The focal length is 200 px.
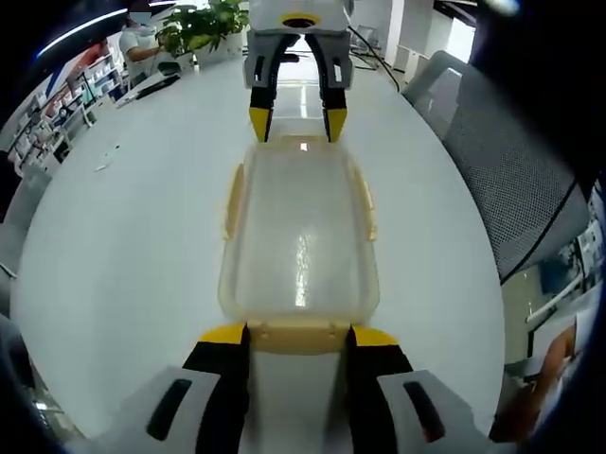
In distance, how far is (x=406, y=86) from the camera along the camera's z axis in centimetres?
31.8

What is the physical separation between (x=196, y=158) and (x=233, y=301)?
0.571 feet

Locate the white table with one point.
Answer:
(123, 208)

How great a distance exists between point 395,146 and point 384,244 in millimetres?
148

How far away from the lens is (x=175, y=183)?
185 millimetres

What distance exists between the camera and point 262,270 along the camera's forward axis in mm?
132

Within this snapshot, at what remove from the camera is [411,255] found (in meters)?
0.149

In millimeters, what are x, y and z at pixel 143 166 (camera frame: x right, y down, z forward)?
(-218, -94, 204)

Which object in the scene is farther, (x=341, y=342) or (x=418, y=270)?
(x=418, y=270)

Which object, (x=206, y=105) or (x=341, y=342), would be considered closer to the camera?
(x=341, y=342)

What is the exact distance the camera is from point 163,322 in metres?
0.119

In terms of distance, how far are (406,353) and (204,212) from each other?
0.666 ft

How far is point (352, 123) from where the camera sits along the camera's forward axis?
0.784ft

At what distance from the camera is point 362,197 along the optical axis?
0.163 metres

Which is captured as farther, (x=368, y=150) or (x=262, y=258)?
(x=368, y=150)

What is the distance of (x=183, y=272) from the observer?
140 mm

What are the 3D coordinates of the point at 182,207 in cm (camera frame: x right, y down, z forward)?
(-11.4, -2.6, 17.0)

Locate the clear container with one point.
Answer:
(299, 232)

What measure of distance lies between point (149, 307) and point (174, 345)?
0.040 metres
